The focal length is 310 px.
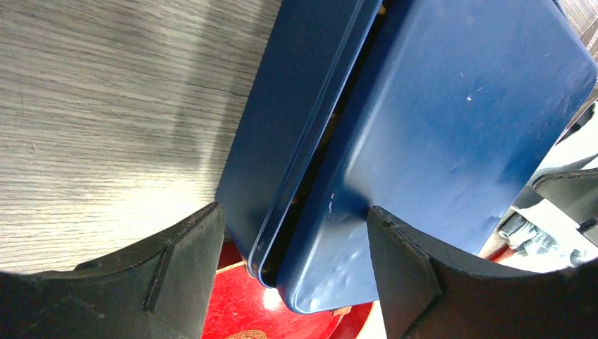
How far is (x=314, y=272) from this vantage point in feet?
0.46

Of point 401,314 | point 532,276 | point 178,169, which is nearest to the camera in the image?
point 532,276

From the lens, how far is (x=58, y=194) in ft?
0.44

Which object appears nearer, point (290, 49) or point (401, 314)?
point (401, 314)

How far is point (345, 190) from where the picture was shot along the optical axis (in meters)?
0.13

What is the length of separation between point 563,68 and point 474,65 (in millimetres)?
85

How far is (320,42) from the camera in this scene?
117 millimetres

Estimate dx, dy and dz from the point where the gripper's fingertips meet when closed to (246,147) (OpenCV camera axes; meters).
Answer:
(-0.024, -0.030, 0.004)

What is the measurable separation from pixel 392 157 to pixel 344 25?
5.7 centimetres

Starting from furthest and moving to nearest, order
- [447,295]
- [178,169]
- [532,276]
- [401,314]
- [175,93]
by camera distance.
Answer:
[178,169]
[175,93]
[401,314]
[447,295]
[532,276]

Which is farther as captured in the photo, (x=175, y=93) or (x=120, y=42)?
(x=175, y=93)

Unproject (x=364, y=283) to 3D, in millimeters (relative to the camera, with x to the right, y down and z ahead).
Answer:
(37, 62, 170)

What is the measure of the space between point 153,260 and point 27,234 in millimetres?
104

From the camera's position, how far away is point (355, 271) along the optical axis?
0.16m

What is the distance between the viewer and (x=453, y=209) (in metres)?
0.19

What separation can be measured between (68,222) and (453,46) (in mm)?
187

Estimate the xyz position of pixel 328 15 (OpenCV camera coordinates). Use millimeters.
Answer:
(11, -59, 115)

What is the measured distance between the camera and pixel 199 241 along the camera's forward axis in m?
0.11

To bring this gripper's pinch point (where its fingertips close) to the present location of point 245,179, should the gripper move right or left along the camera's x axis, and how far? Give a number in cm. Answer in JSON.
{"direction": "left", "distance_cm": 2.4}

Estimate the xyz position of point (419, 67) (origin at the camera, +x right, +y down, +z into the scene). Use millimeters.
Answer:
(46, -40, 115)

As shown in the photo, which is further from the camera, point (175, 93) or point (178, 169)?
point (178, 169)

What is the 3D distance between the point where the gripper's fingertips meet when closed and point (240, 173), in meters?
0.03

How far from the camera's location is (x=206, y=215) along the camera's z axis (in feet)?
0.41

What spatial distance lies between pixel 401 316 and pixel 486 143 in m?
0.12

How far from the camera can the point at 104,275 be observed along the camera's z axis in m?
0.06

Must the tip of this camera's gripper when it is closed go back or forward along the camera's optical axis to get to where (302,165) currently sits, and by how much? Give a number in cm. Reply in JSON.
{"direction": "back", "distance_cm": 2.8}
